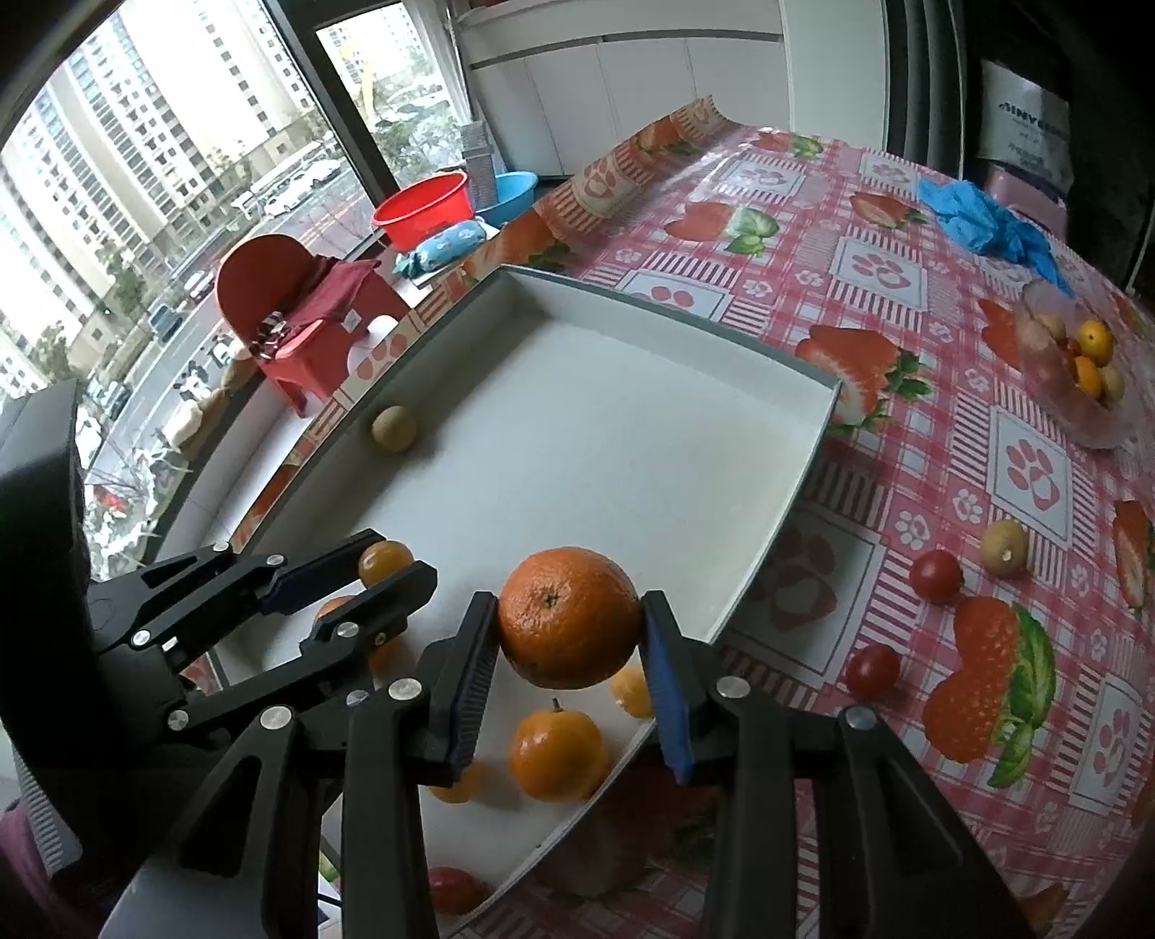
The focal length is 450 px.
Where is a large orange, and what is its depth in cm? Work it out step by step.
Pixel: (567, 607)
Endpoints: (499, 618), (641, 618)
Span in pixels = 641 − 499 = 142 px
Physical span ≈ 3.5 cm
Distance = focal length × physical span / span in pixels = 450 × 3.5 / 142 = 11.1 cm
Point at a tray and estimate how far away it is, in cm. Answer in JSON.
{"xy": [627, 428], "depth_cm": 21.5}
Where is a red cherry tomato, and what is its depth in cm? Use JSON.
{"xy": [936, 572], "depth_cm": 13.1}
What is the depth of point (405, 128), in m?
1.249
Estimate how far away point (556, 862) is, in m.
0.133
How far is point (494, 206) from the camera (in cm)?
133.1
